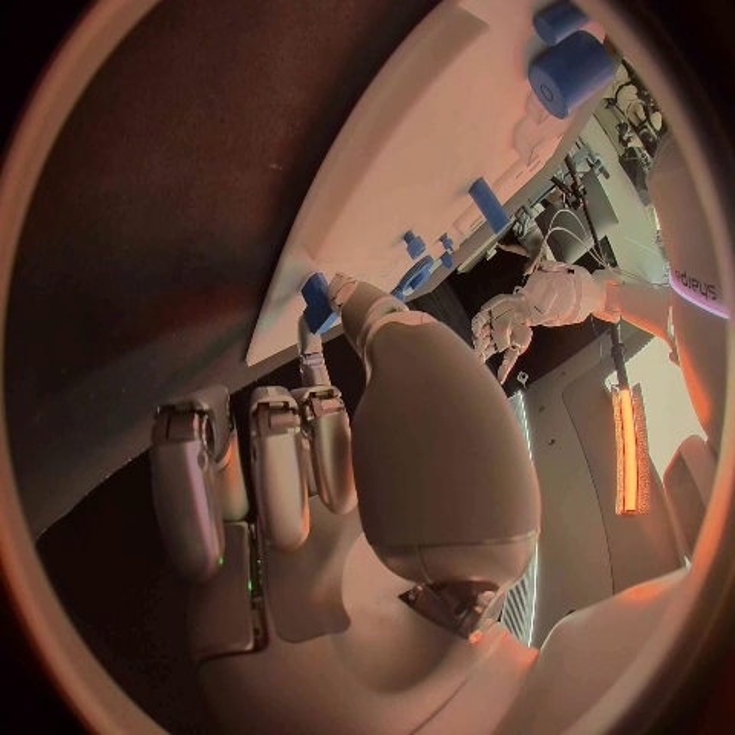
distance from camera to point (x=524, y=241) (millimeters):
1369
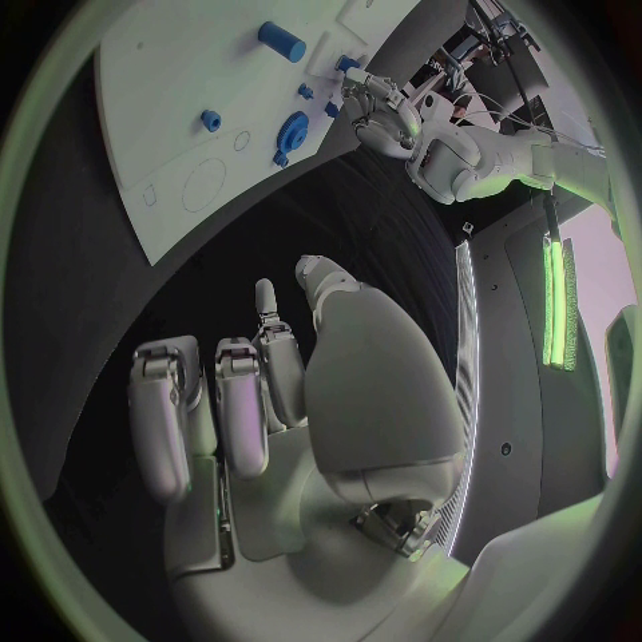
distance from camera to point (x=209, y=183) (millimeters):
176
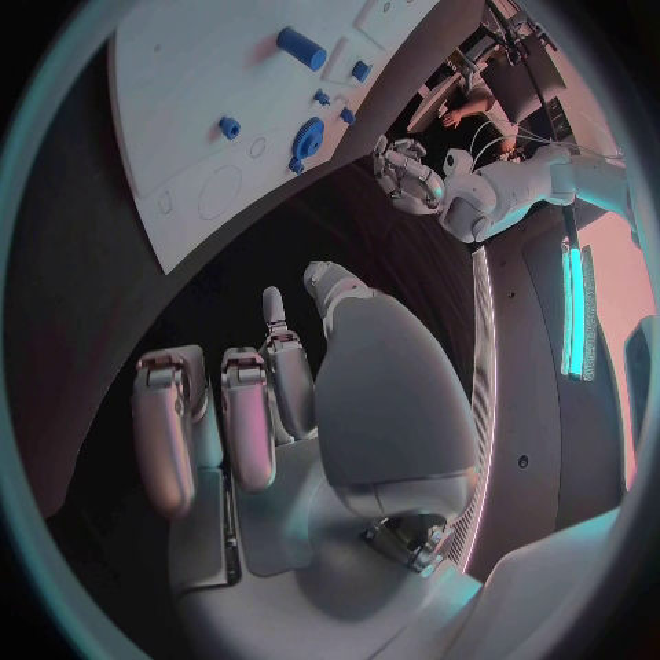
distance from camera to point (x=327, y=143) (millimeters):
302
